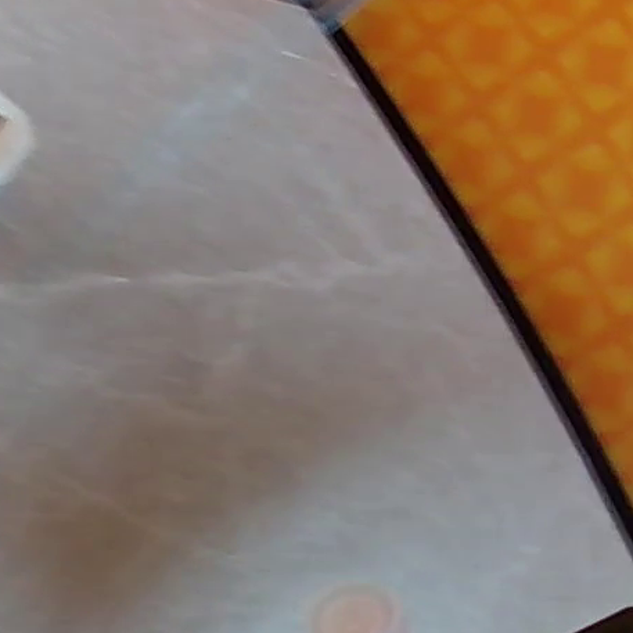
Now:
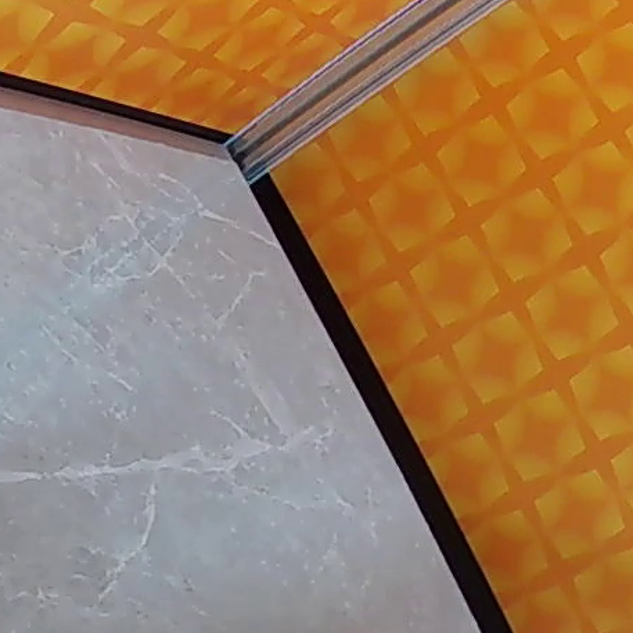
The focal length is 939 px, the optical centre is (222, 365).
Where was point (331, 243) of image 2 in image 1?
[410, 85]
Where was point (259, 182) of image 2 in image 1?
[334, 33]
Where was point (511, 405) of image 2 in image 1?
[602, 236]
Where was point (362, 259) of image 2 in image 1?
[442, 99]
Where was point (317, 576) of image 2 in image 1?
[420, 397]
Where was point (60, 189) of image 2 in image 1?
[132, 21]
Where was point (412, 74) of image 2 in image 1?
out of view
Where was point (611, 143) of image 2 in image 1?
out of view
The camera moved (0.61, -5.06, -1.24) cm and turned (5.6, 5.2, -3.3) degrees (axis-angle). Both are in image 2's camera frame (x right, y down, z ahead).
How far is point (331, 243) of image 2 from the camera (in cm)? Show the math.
In image 1: (410, 85)
Lens distortion: too large to triangulate
Depth by eye ≈ 83.8 cm
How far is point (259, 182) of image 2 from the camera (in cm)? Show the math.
In image 1: (334, 33)
Lens distortion: too large to triangulate
Depth by eye ≈ 84.7 cm
